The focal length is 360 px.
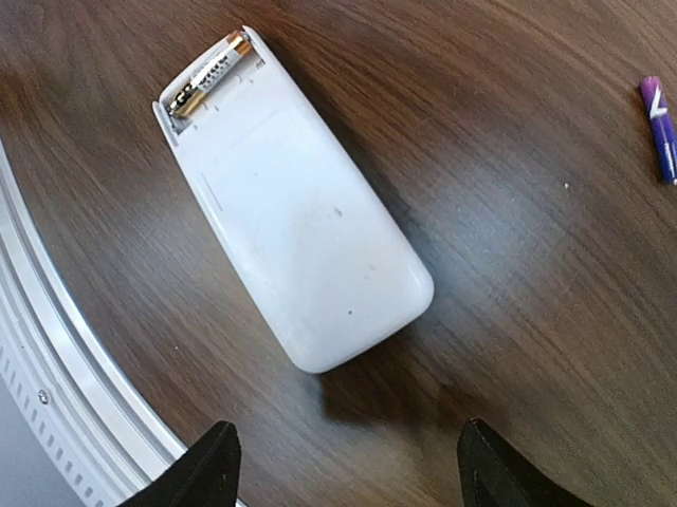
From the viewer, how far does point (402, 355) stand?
12.5cm

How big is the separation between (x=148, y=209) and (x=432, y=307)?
0.128 metres

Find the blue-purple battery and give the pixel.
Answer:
[661,129]

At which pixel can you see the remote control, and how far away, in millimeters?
[297,222], 113 millimeters

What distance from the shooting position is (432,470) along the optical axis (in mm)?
121

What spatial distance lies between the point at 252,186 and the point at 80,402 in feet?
0.559

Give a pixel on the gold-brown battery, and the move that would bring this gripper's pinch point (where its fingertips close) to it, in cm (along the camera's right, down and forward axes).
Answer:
(208,77), offset (-5.5, -12.3, 3.2)

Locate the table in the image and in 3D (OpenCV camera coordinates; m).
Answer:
[529,318], at (0.067, 0.024, 0.116)

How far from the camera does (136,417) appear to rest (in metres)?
0.149

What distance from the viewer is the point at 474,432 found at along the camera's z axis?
0.270ft

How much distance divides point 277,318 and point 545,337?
9.6 centimetres

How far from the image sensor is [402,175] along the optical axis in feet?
0.410

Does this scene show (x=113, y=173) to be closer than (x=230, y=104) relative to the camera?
No

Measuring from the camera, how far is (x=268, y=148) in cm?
11.6

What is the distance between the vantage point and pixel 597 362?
0.359 ft

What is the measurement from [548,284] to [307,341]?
0.285 ft

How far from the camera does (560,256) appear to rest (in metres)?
0.114

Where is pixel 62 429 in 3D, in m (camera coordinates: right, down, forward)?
(-0.179, 0.114, 0.160)

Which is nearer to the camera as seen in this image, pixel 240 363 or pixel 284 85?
pixel 284 85

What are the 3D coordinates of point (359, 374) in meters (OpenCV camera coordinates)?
(0.006, 0.046, 0.128)
